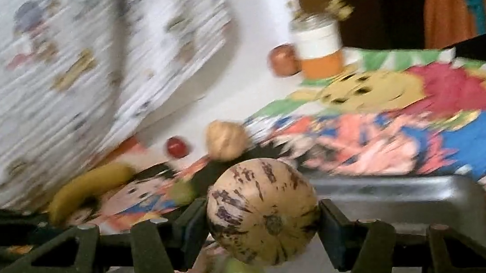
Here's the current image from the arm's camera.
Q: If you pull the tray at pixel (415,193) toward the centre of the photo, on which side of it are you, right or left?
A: left
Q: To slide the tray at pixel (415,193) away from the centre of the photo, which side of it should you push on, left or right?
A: left
